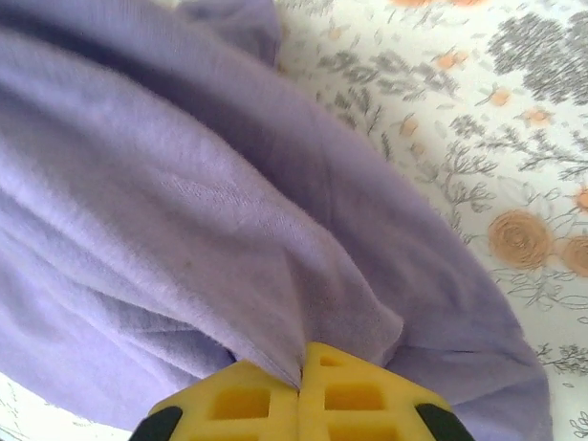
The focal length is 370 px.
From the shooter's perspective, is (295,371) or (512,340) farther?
(512,340)

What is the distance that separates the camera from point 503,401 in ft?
0.602

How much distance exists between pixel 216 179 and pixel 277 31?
0.229m

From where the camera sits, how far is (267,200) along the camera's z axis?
0.083 meters

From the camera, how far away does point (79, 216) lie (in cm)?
6.5

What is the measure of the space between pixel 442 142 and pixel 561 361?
157 mm

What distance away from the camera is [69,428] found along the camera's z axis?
0.810 feet

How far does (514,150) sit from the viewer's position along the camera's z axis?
0.259 meters

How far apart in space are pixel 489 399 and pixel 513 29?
264 millimetres

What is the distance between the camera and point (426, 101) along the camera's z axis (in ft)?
0.903

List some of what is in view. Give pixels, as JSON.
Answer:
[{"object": "t-shirt", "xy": [175, 230]}]

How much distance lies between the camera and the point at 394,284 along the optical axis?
0.184 m

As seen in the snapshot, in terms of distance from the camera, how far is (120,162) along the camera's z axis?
75 millimetres

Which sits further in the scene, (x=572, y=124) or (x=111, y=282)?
(x=572, y=124)

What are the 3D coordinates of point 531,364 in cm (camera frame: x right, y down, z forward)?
(12.4, 7.6, 19.4)

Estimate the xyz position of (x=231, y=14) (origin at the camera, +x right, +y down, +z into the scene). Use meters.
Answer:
(-0.045, -0.148, 0.267)

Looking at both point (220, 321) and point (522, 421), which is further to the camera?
point (522, 421)

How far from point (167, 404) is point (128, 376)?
176 mm
